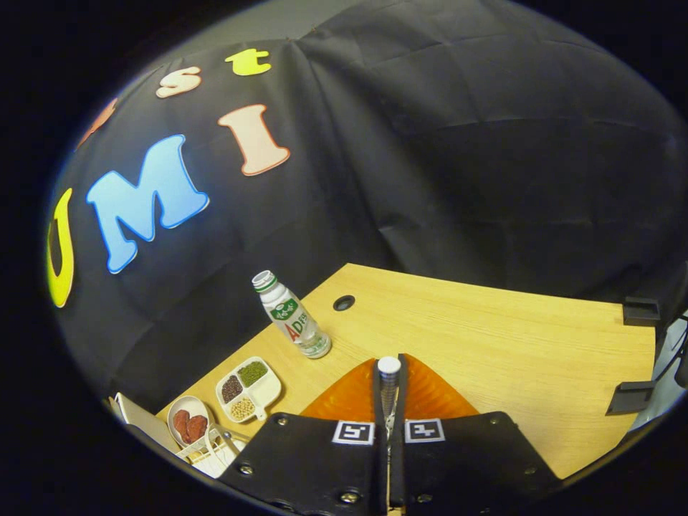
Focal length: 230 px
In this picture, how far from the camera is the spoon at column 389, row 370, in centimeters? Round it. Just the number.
11
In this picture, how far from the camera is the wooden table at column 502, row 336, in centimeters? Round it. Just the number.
26
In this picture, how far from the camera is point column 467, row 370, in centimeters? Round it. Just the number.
24
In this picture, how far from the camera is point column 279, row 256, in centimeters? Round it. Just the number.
72
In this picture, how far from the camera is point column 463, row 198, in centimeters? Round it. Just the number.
63
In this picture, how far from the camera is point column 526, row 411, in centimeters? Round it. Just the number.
14
